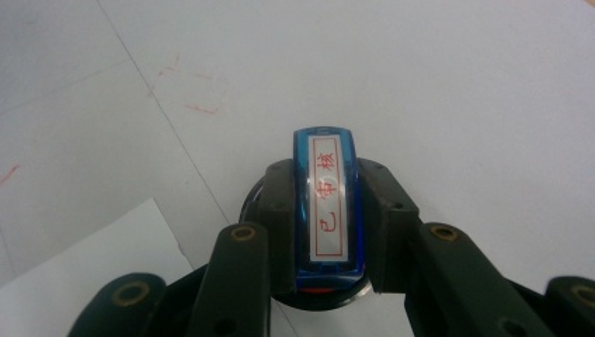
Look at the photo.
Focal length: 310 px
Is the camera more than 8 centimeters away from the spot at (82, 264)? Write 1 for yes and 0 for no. 1
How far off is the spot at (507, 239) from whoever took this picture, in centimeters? About 15.3 centimeters
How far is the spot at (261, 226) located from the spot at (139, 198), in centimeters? About 10.8 centimeters
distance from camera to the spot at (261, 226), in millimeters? About 73 millimeters
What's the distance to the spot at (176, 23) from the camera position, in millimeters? About 201 millimeters
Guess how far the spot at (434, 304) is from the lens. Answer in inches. About 2.5 inches
